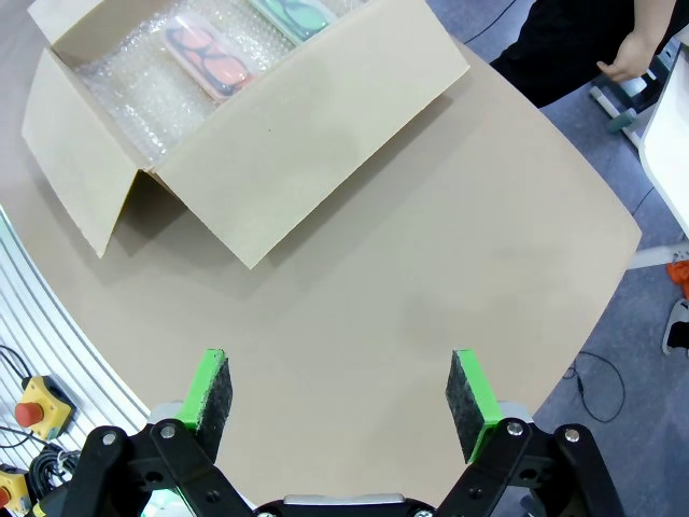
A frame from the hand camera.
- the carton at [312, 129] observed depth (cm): 35.3
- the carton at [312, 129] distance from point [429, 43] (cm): 17.5
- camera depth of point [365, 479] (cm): 38.7
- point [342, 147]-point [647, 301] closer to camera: point [342, 147]
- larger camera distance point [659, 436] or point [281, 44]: point [659, 436]
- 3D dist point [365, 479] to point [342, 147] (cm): 35.4
